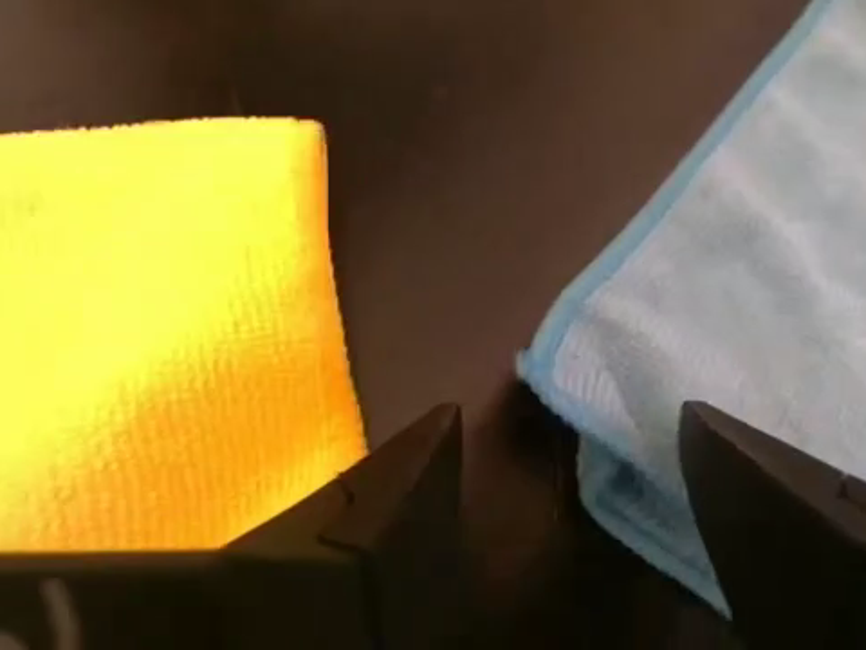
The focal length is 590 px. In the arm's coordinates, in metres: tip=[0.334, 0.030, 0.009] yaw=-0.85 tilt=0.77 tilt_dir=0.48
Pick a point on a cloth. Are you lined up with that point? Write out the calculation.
Cloth: at (148, 412)
Going straight down, the gripper lands at: (549, 449)
Gap right in the picture ≈ -0.075 m
Gap up in the picture ≈ 0.001 m
Picture right, in the arm's axes = (cos(yaw), sin(yaw)) = (cos(-0.85), sin(-0.85)) = (0.660, -0.751)
Picture up, in the arm's axes = (-sin(yaw), cos(yaw)) = (0.751, 0.660)
Move = gap right * picture right + gap up * picture up = -0.075 * (0.660, -0.751) + 0.001 * (0.751, 0.660) = (-0.049, 0.057) m
New position = tip + move = (0.334, 0.030) + (-0.049, 0.057) = (0.285, 0.087) m
Distance to move = sqrt((-0.049)^2 + 0.057^2) = 0.075 m
Lined up (within 0.02 m)? 0.075 >= 0.02, so no
